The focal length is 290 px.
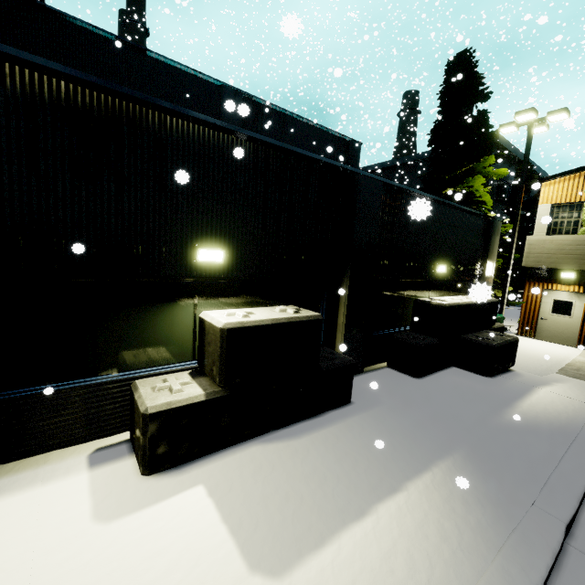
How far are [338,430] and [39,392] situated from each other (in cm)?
450

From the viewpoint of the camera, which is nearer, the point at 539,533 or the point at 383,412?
the point at 539,533

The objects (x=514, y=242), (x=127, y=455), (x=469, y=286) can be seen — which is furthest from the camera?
(x=514, y=242)

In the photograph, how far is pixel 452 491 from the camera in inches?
153

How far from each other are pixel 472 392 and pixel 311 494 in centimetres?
531

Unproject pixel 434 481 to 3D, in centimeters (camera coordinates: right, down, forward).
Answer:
(197, 262, 406)

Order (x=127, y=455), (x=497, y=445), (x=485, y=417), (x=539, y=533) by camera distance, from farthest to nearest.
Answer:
(x=485, y=417)
(x=497, y=445)
(x=127, y=455)
(x=539, y=533)

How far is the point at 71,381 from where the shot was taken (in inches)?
166

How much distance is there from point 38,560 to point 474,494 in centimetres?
492

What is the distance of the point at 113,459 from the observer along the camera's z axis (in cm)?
406

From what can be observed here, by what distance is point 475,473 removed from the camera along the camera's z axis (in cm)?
427

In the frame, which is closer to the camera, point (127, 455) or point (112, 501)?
point (112, 501)

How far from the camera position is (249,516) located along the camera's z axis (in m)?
3.31

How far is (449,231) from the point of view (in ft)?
32.7

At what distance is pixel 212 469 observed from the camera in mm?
3998

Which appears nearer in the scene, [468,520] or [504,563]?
[504,563]

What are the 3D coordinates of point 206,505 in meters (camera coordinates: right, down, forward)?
(-1.01, 2.49, 3.43)

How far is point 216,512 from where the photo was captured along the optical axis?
3.34m

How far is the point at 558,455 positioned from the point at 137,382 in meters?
6.87

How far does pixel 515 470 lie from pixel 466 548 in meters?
1.97

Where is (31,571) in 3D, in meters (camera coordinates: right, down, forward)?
(-2.35, 2.51, 2.63)

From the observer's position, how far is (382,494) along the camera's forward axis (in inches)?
149

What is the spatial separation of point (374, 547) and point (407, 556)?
327 mm
